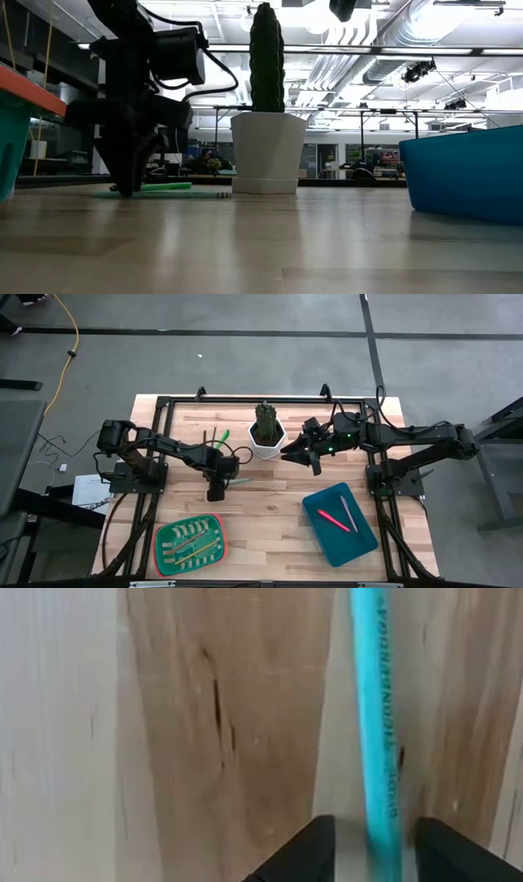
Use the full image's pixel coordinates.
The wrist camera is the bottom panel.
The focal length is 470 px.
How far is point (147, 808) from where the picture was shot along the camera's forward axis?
0.354 feet

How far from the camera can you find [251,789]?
10.5cm

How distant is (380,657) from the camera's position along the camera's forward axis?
0.093 m

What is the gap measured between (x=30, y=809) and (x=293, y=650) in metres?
0.067

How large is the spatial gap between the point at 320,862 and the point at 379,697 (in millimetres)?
36

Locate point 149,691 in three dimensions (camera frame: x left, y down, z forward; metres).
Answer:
(0.023, -0.009, 0.103)

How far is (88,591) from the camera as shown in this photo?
100 mm

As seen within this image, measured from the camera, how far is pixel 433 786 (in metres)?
0.102

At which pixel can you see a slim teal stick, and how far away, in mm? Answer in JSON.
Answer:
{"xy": [370, 684], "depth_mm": 93}

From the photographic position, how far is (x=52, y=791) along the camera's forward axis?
10.9 centimetres

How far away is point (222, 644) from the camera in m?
0.099

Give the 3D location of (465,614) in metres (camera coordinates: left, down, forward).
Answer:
(-0.043, -0.026, 0.094)

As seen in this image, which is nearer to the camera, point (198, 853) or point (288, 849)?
point (288, 849)

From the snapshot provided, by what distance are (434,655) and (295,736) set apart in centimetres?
3.5

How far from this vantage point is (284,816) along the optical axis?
106mm

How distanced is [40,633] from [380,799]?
3.02 inches
